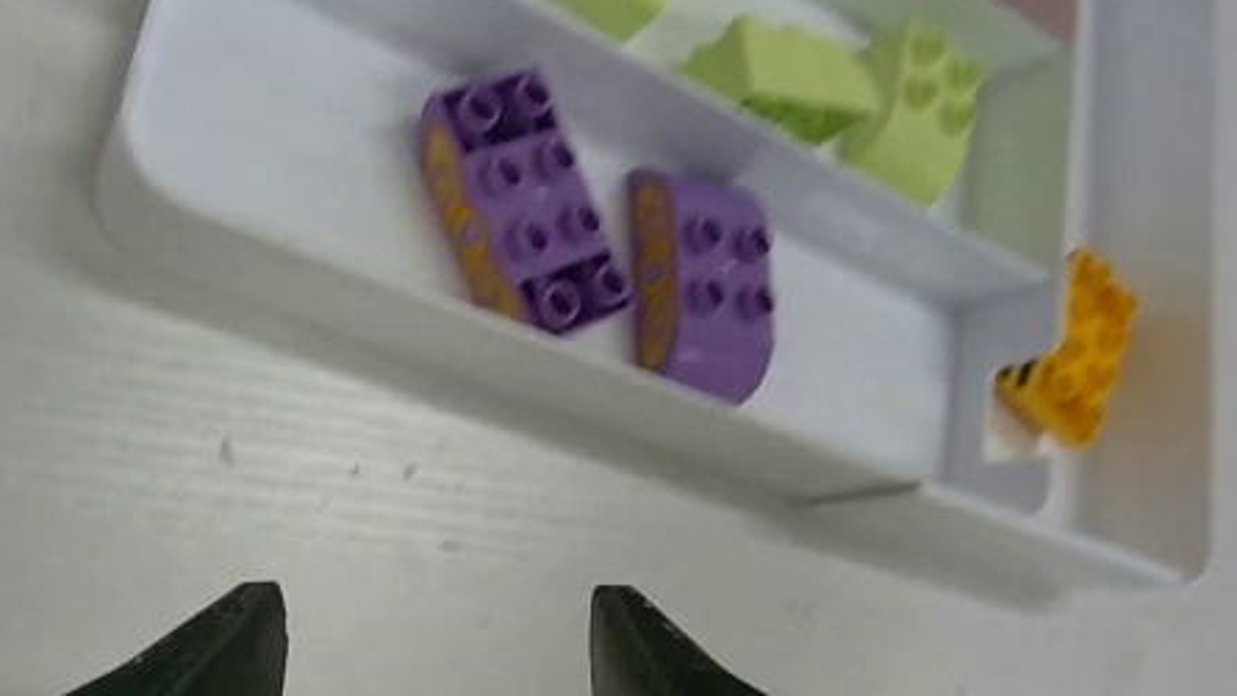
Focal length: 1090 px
If this image were projected onto a thin screen and watched from in front of the screen, would the purple lego at (508,195) appear to the right or left of the orange-yellow brick at (1058,392)?
left
In photo terms, if a rope tied to the orange-yellow brick at (1058,392) is pulled leftwards, does the orange-yellow brick at (1058,392) move toward the centre or away from the centre?
toward the centre
